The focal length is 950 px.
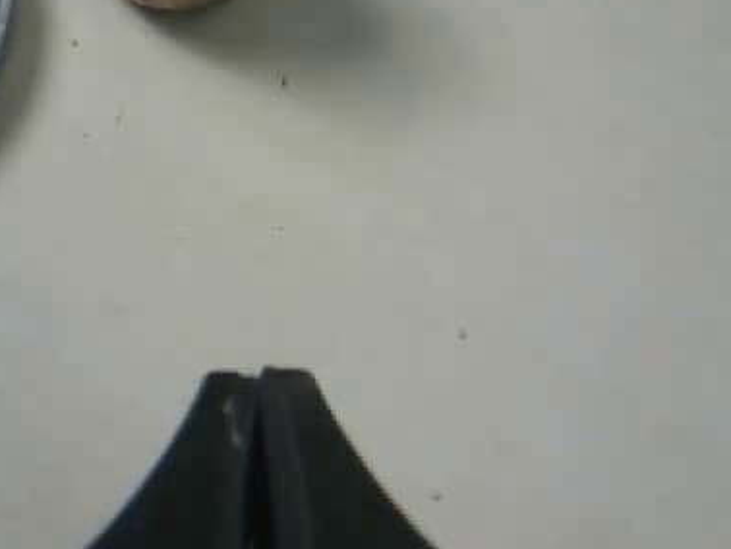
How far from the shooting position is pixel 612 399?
14.07 inches

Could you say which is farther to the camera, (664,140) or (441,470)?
(664,140)

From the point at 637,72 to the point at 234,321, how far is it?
20.4cm

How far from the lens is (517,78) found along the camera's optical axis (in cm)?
39.1

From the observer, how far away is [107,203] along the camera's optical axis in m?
0.329

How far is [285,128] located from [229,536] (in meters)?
0.287

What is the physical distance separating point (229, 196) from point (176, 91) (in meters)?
0.046

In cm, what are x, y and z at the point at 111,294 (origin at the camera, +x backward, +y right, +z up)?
(-32.0, -8.7, -0.7)

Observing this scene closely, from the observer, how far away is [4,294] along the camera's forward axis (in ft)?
1.019

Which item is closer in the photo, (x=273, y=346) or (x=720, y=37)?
(x=273, y=346)

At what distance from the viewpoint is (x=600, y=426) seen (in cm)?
35.3

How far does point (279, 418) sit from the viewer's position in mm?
102

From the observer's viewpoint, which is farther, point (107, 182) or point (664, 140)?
point (664, 140)

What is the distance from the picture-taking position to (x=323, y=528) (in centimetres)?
8.3

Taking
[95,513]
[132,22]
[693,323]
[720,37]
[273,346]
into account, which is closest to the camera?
[95,513]

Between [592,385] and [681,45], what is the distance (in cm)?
16.0

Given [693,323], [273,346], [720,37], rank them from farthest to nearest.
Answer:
[720,37], [693,323], [273,346]

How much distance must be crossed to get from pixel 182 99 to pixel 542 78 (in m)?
0.148

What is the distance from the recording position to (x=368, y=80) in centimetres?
37.3

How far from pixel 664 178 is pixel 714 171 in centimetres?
2.3

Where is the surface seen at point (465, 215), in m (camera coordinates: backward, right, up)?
(-0.365, 0.037, 0.022)

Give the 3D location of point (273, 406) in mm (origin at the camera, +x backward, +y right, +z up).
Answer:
(-105, -10, -14)

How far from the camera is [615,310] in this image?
14.54 inches
